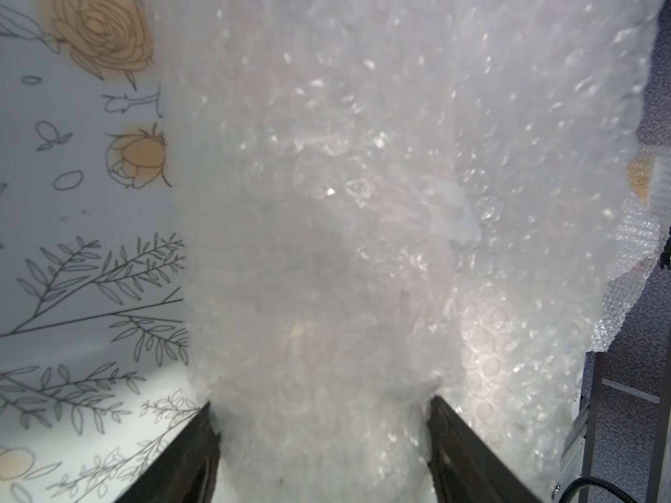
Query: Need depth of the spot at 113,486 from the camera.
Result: 10.0 centimeters.
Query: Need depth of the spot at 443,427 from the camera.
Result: 8.3 centimeters.
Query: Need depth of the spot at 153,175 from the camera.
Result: 9.8 centimeters.
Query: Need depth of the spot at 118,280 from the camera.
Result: 9.5 centimeters.
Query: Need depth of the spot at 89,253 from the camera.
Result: 8.9 centimeters.
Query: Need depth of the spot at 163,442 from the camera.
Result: 10.9 centimeters.
